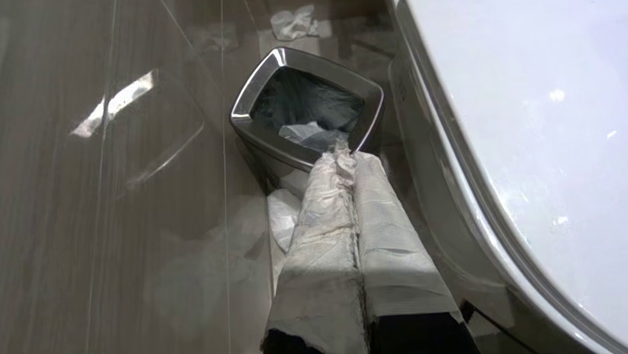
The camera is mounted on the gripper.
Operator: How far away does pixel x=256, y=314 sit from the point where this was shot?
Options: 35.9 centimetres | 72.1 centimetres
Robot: 72.1 centimetres
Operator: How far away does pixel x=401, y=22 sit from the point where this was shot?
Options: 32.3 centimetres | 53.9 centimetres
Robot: 53.9 centimetres
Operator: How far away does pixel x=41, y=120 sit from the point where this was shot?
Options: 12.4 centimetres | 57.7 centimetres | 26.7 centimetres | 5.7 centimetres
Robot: 26.7 centimetres
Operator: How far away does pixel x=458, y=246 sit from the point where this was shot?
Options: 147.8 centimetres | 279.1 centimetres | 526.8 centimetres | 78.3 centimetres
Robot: 78.3 centimetres
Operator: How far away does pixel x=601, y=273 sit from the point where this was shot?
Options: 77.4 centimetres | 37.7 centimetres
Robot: 37.7 centimetres
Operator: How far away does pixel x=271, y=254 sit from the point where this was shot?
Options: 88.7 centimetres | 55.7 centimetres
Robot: 88.7 centimetres
